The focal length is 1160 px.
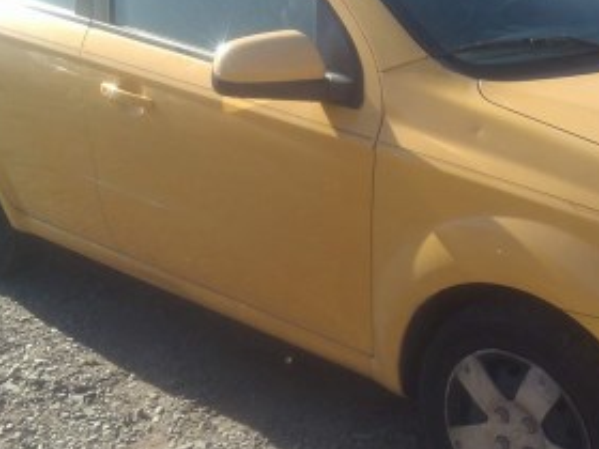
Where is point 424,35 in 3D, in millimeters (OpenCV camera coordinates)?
(317, -479, 2937)

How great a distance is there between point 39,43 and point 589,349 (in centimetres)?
217

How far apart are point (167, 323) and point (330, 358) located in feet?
3.86

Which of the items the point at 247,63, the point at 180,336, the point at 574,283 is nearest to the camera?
the point at 574,283

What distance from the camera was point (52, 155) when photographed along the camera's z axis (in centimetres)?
393

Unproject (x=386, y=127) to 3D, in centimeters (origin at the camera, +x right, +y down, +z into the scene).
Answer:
(21, -24, 283)

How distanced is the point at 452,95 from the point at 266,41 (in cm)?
48

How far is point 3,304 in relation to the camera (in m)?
4.52

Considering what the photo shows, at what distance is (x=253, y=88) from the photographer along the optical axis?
2902mm

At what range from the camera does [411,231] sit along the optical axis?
2.78 meters

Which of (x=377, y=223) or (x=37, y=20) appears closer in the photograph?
(x=377, y=223)

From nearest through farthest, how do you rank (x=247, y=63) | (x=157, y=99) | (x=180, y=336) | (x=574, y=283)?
(x=574, y=283), (x=247, y=63), (x=157, y=99), (x=180, y=336)

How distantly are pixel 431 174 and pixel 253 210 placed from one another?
0.66 metres

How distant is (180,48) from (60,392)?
1191 millimetres

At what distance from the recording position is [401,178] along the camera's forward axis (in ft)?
9.12

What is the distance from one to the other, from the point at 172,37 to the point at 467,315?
1.32m

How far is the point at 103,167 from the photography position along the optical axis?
3.72 meters

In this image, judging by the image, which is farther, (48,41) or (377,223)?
(48,41)

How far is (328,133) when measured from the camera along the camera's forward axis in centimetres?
295

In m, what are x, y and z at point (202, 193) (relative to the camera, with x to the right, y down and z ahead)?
(-0.27, -0.09, 3.36)

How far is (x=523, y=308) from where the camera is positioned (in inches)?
102

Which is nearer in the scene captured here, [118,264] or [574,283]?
[574,283]

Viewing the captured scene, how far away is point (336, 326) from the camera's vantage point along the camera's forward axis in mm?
3111
